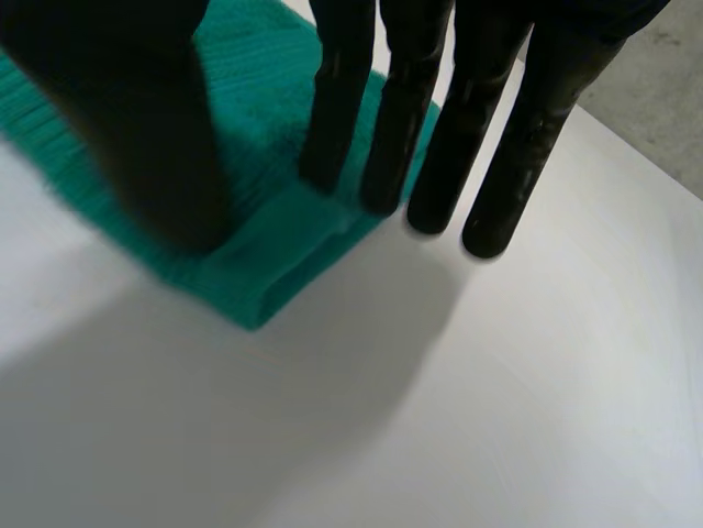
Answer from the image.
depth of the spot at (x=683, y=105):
20.4 in
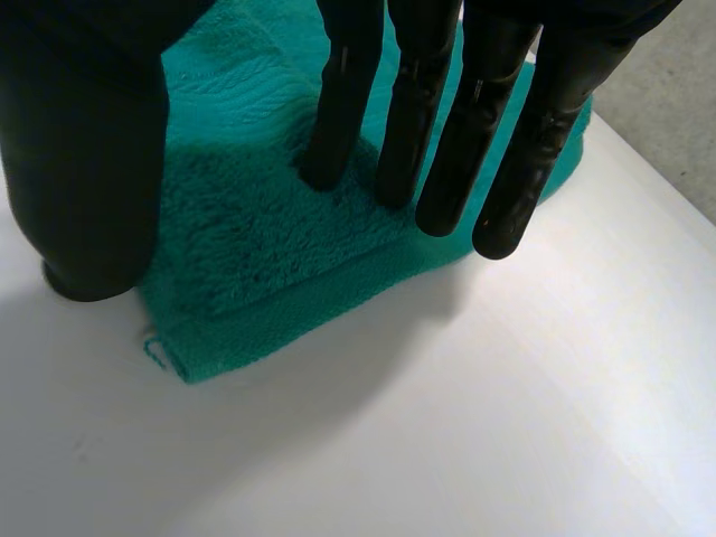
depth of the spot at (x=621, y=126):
22.8 in
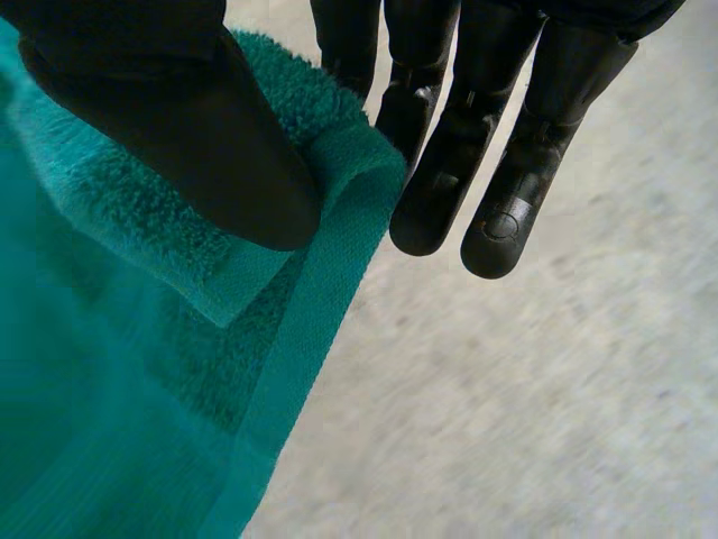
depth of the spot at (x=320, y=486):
23.4 in
